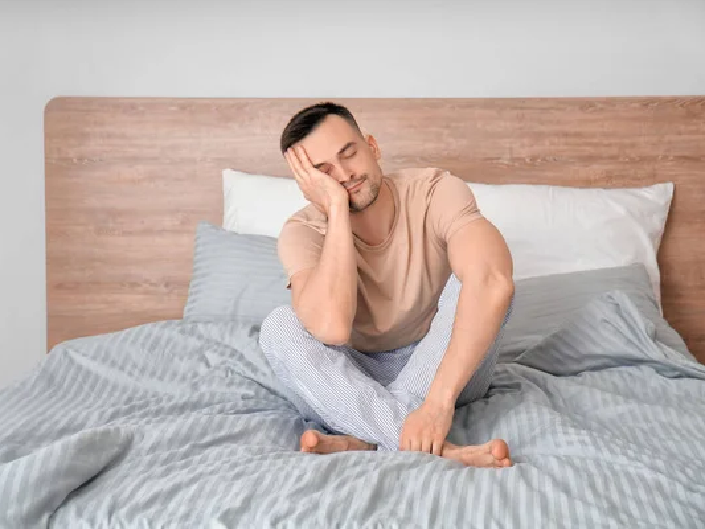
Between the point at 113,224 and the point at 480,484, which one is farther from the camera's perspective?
the point at 113,224

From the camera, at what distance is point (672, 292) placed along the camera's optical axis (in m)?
2.78

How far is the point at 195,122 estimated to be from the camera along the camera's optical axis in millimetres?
2857

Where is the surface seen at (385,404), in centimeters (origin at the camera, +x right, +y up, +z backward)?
(6, -26, -163)

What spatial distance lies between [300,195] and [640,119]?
3.54ft

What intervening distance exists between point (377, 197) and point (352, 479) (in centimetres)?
77

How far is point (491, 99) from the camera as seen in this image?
9.19 ft

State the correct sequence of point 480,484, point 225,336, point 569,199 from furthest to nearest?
1. point 569,199
2. point 225,336
3. point 480,484

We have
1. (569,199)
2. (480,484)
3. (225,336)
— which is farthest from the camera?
(569,199)

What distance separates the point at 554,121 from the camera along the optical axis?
2.79 meters

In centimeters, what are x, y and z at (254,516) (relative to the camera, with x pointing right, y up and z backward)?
(-14, -36, -125)

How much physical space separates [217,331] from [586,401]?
91 centimetres

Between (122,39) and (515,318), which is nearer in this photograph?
(515,318)

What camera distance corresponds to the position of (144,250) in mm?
2900

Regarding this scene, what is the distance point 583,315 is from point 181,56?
1585 mm

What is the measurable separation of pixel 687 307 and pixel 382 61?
1.24m

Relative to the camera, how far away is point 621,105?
2769 millimetres

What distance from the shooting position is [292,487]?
1325mm

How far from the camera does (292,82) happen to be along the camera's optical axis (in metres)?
2.91

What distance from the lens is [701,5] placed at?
2.80 meters

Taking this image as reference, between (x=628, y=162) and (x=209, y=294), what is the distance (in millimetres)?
1352

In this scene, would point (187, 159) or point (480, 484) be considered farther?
point (187, 159)

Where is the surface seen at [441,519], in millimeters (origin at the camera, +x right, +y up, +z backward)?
(124, -356, -1246)
